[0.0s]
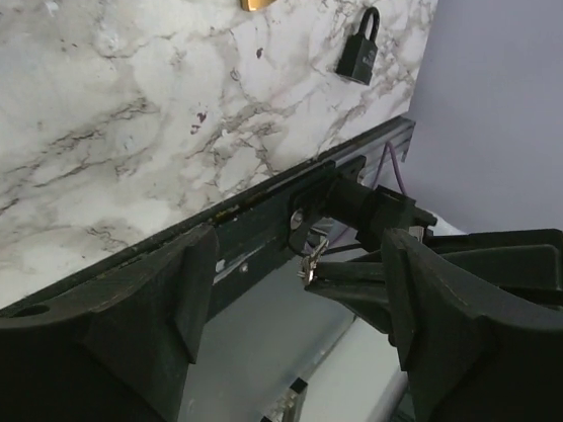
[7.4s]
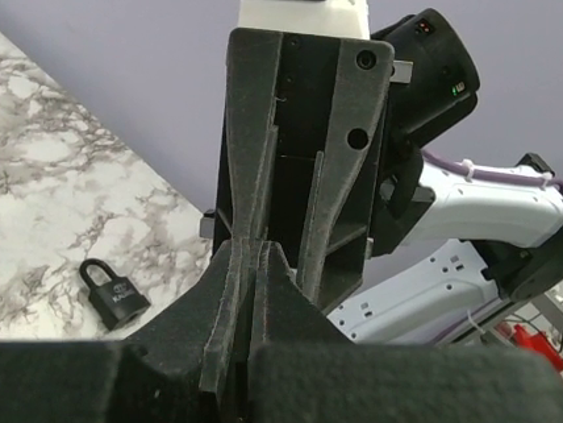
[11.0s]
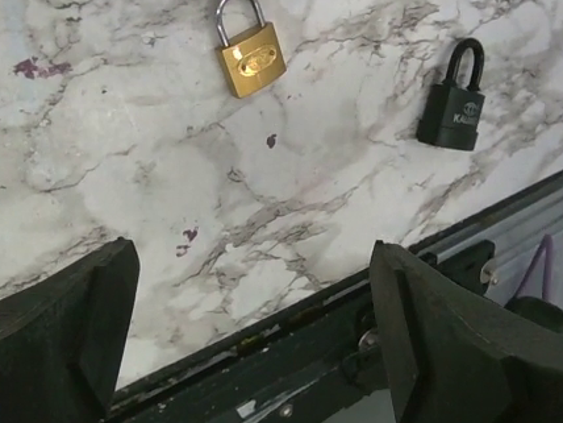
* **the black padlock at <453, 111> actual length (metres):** 0.09
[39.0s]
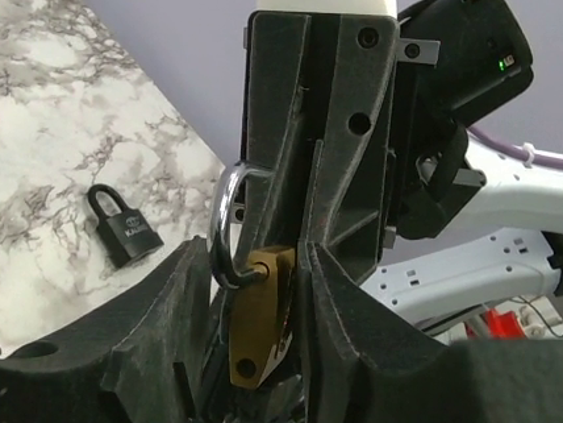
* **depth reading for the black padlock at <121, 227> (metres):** 0.50
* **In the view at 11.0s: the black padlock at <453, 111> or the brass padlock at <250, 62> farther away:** black padlock
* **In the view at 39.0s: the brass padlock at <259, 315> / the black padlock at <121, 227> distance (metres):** 0.39
